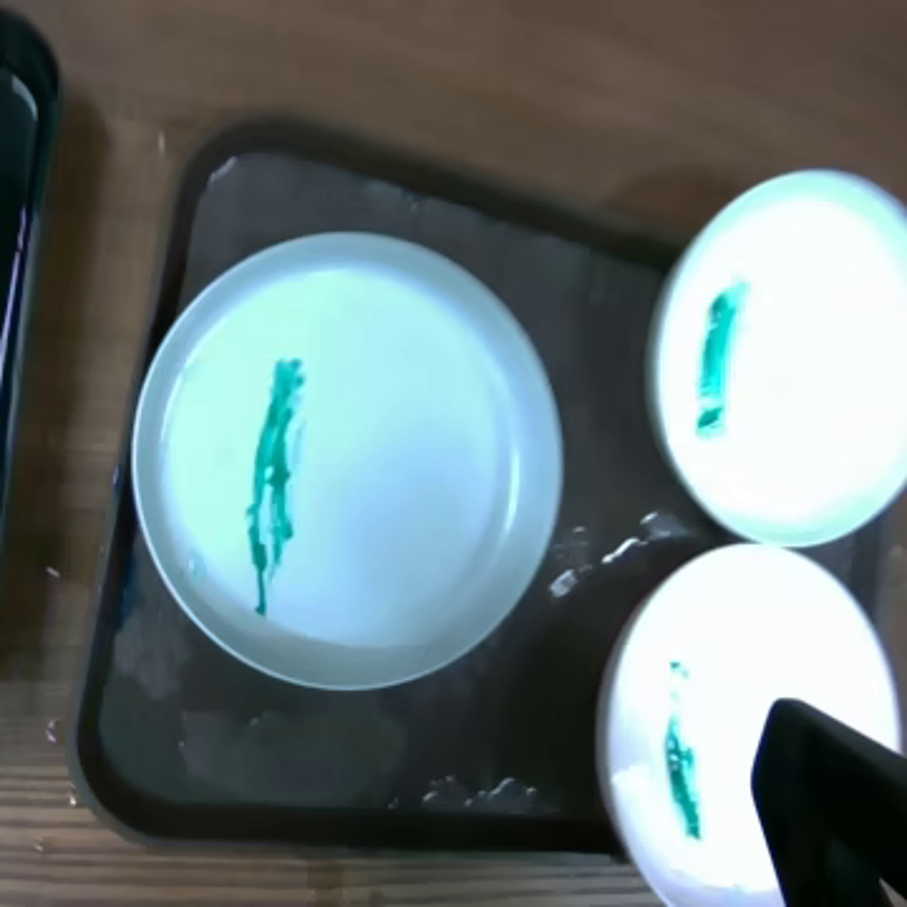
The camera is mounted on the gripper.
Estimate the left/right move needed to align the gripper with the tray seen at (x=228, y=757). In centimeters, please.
Around 5.0 cm to the left.
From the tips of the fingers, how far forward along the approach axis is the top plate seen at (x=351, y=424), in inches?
That'd be 9.9 in.
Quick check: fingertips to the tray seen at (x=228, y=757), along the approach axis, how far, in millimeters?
Approx. 177 mm.
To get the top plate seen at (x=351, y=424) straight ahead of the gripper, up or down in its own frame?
Move the gripper down.
